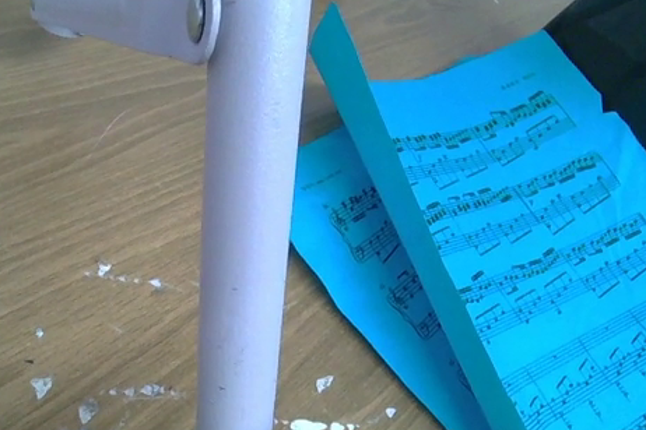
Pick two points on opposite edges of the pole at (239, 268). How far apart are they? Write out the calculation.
Actual size ≈ 1.1 cm
Endpoints: (201, 267), (285, 270)
Size in pixels = √((285 - 201)² + (270 - 267)²) = 84 px
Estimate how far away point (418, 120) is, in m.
0.280
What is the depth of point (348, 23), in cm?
32.0
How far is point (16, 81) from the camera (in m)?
0.215
